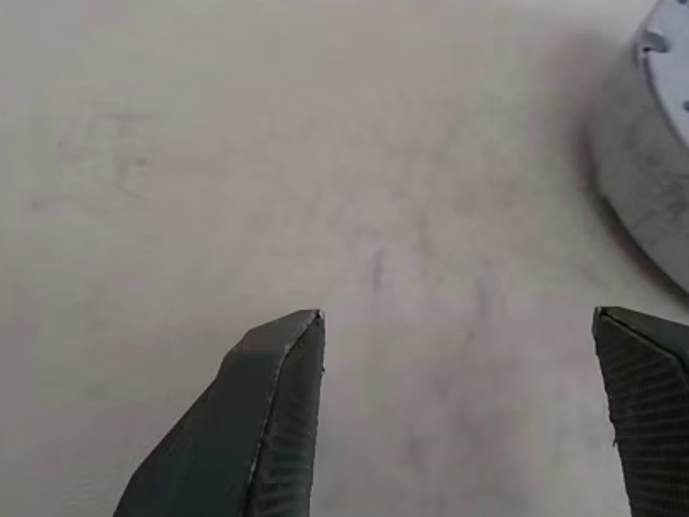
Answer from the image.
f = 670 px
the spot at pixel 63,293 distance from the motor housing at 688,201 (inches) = 4.6
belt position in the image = not visible
